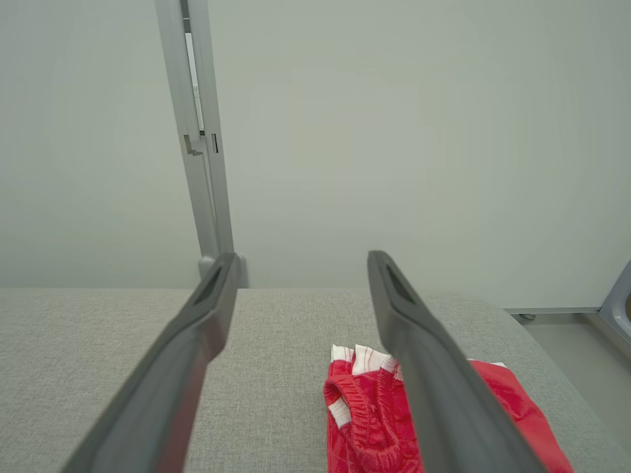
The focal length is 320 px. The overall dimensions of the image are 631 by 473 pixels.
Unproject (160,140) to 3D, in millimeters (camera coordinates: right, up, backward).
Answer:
(-259, 162, -523)

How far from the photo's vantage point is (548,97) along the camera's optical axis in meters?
0.55

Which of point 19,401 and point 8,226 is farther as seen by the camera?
point 8,226

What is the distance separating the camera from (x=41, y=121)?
484 millimetres

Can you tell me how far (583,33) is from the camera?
0.50 m

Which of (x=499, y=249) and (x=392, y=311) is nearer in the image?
(x=392, y=311)

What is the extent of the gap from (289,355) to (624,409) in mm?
772

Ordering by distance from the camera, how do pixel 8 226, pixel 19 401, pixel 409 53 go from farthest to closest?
pixel 8 226 > pixel 409 53 > pixel 19 401

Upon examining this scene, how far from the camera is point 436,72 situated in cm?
50.4

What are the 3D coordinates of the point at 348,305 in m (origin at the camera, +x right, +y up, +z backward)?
(0.037, -0.079, -0.378)

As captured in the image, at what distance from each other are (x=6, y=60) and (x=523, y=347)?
2.594 feet

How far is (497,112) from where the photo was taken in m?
0.55

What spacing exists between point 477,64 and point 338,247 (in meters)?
0.39

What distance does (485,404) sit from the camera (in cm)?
6.4

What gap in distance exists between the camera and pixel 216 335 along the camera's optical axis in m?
0.08

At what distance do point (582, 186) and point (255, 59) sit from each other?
0.65m

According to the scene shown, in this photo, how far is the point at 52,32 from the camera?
0.43 meters

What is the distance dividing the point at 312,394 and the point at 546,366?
24.1 cm

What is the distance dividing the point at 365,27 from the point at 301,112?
14.9cm

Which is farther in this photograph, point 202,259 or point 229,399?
point 202,259

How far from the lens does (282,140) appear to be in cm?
54.7

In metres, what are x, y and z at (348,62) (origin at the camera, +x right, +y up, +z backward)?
(0.049, 0.263, -0.488)

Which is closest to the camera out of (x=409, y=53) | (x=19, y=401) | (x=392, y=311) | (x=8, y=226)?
(x=392, y=311)
